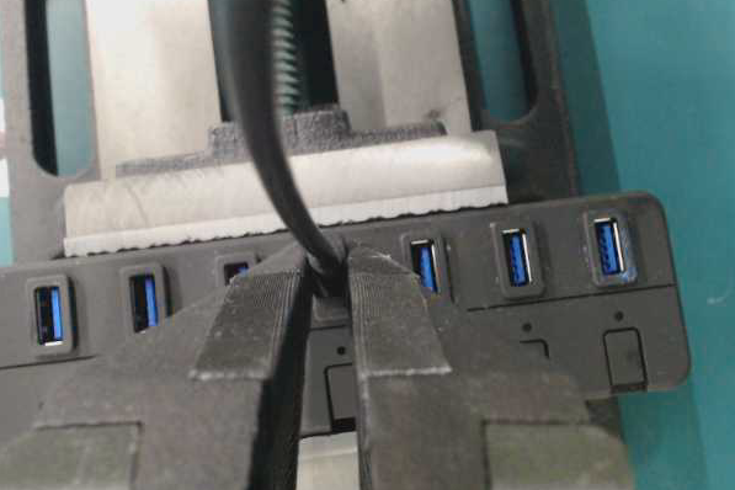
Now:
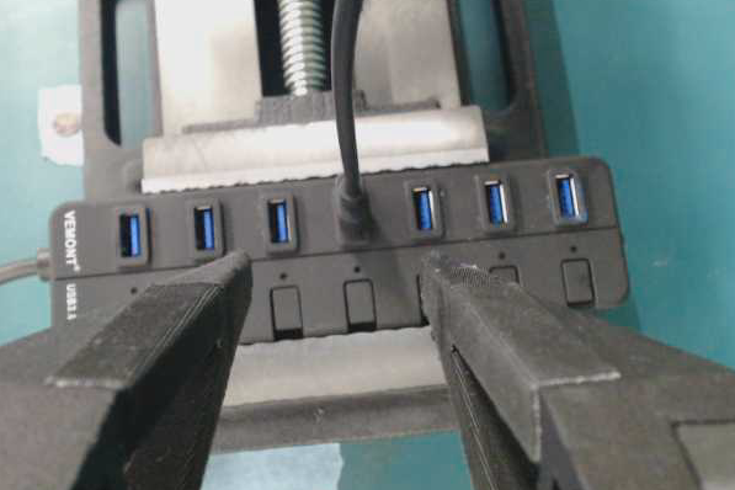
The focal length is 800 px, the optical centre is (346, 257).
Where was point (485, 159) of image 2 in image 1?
[503, 200]
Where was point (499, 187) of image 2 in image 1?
[521, 237]
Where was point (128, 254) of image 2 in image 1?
[49, 337]
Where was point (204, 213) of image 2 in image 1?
[145, 281]
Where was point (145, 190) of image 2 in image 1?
[69, 252]
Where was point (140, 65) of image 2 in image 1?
[79, 71]
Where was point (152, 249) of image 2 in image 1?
[77, 331]
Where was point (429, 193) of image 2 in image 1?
[431, 248]
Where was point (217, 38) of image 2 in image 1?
[163, 42]
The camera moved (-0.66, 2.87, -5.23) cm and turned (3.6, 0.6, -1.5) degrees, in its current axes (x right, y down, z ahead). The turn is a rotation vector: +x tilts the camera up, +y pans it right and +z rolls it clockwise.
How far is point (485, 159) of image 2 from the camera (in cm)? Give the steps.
Same point in image 1: (503, 200)
Lens distortion: small
Without the rotation = (503, 200) rotated by (-3.6, -0.6, 1.5) degrees = (495, 254)
Disparity in y = 254 - 159 = 95 px
Pixels from centre = 254 - 257 = -3 px
Depth = (focal length · move down - pixels from centre · move ahead) / disparity = (800 · 2.87 - (-3) · (-5.23)) / 95 = (2296 - 15.69) / 95 = 2280.31 / 95 = 24.0 cm
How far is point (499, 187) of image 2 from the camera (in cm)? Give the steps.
Same point in image 1: (521, 237)
Lens distortion: small
Without the rotation = (521, 237) rotated by (-3.6, -0.6, 1.5) degrees = (512, 292)
Disparity in y = 292 - 187 = 105 px
Pixels from centre = 292 - 257 = 35 px
Depth = (focal length · move down - pixels from centre · move ahead) / disparity = (800 · 2.87 - 35 · (-5.23)) / 105 = (2296 - (-183.05)) / 105 = 2479.05 / 105 = 23.6 cm
